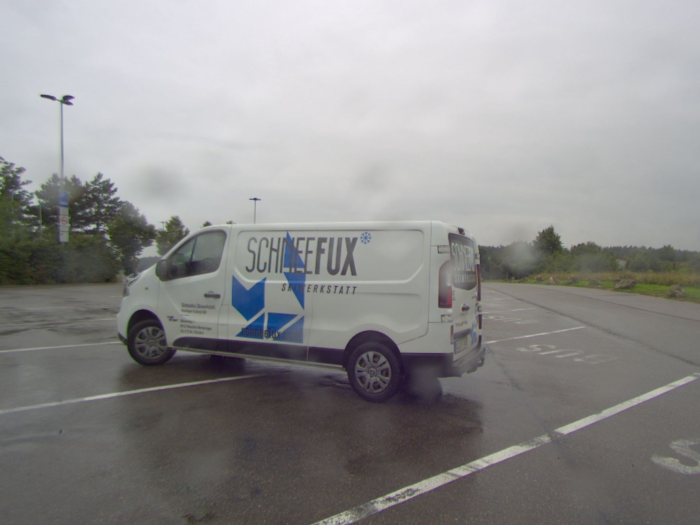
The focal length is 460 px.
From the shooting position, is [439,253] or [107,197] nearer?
[439,253]

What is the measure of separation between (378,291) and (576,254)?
75.1 metres

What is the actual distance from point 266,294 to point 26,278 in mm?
24803

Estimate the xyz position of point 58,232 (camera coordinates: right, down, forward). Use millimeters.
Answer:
(-16863, -1669, 28114)

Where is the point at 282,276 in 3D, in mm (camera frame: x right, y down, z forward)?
(-804, 160, 5614)

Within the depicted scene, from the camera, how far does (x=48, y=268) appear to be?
26.5 metres

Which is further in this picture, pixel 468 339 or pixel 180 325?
pixel 180 325

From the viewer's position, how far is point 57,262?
27168mm

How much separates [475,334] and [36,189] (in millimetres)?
62029

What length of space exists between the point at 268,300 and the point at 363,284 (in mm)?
1316

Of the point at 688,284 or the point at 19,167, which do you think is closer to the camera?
the point at 688,284

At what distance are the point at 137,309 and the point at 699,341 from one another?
10139mm

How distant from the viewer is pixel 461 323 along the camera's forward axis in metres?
4.58

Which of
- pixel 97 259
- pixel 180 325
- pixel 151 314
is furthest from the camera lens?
pixel 97 259

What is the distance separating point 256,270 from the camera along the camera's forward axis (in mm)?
5827

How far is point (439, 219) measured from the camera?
4.77 m

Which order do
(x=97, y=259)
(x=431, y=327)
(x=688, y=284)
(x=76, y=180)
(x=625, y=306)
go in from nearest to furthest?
(x=431, y=327), (x=625, y=306), (x=688, y=284), (x=97, y=259), (x=76, y=180)

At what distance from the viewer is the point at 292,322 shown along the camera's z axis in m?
5.54

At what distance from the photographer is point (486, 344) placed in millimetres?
5602

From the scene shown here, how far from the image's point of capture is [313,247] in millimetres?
5473

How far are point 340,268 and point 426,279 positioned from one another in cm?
104

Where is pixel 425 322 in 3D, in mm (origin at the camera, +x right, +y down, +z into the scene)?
(787, 592, 4747)

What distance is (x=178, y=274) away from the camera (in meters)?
6.52
